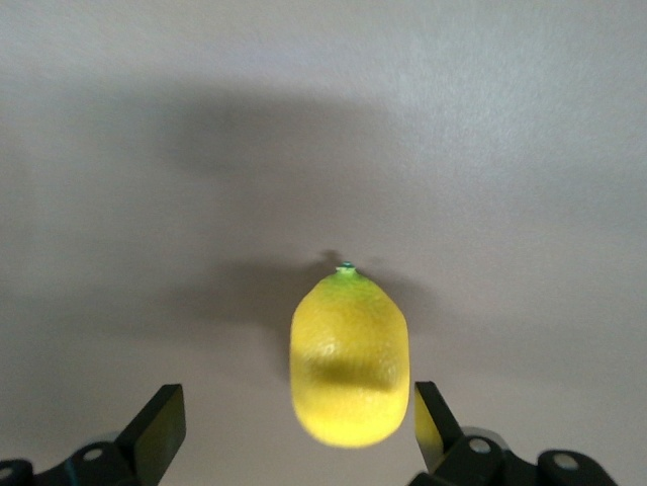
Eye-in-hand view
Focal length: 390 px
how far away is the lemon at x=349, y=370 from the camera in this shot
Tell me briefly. The camera is 16.0 centimetres from the lemon at x=349, y=370.
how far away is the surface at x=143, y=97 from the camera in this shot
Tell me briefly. The camera is 18.7 centimetres from the surface at x=143, y=97.
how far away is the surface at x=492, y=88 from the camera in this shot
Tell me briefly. The camera is 17.7 centimetres from the surface at x=492, y=88.
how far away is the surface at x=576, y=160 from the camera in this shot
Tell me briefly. The camera is 18.4 centimetres from the surface at x=576, y=160.
